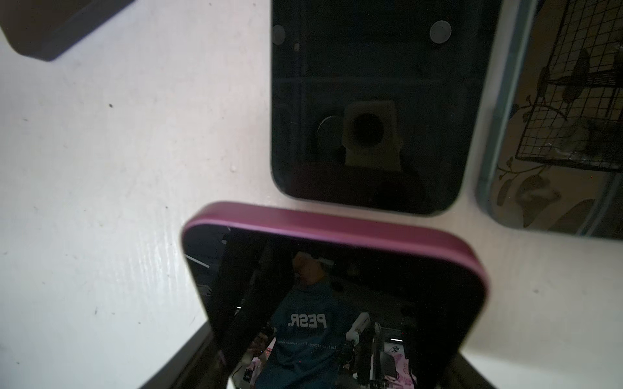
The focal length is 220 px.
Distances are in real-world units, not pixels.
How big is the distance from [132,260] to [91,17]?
110 millimetres

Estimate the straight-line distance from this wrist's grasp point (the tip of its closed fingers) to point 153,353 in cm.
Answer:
11.8

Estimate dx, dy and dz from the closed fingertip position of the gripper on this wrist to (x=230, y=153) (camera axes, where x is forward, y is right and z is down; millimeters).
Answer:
(3, -39, -65)

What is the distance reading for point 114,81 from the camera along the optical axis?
3.98 inches

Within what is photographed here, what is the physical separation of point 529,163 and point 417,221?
0.126 feet

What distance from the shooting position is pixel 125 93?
3.98 inches

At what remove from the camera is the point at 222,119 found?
3.74 inches

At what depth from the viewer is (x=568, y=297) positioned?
0.082m

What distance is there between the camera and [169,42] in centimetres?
9.2

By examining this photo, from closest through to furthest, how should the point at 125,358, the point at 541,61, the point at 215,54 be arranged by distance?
1. the point at 541,61
2. the point at 215,54
3. the point at 125,358

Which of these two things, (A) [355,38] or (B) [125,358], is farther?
(B) [125,358]

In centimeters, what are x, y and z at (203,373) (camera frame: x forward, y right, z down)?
(6.1, -3.2, 4.8)

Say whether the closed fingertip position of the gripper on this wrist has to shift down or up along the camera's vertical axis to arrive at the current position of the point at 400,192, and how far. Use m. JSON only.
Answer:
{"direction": "up", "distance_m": 0.049}

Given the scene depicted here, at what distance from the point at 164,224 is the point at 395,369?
4.64 inches

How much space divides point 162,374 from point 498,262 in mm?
113

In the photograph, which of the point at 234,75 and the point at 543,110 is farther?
the point at 234,75

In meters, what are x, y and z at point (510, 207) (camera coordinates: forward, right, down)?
(0.074, 0.065, 0.006)

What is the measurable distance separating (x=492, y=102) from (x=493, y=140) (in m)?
0.012

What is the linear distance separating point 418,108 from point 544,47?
0.036m

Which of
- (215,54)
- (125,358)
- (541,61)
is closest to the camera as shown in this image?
(541,61)

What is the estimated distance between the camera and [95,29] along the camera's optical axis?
96 millimetres

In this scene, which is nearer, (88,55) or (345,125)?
(345,125)

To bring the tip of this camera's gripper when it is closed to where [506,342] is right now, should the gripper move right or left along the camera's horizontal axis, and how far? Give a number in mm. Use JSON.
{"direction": "right", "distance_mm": 78}

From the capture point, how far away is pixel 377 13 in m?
0.070

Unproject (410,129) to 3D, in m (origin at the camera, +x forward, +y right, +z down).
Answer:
(0.075, 0.031, -0.019)

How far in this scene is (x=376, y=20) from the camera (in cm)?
7.1

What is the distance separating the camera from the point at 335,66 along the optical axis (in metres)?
0.076
